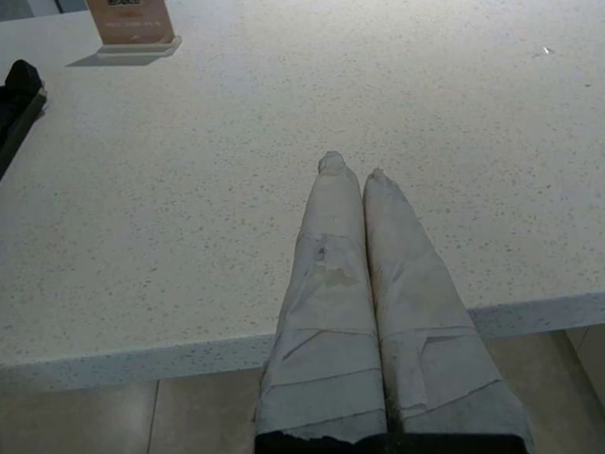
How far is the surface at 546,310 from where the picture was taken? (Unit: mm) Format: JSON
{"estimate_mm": 319}

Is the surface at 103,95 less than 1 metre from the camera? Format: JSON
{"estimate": true}

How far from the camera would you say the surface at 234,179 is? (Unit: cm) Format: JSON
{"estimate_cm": 42.3}

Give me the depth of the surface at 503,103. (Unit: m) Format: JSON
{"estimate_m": 0.457}

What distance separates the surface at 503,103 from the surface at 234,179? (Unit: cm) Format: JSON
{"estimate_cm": 25.7}

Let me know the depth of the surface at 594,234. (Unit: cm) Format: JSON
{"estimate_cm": 34.1}

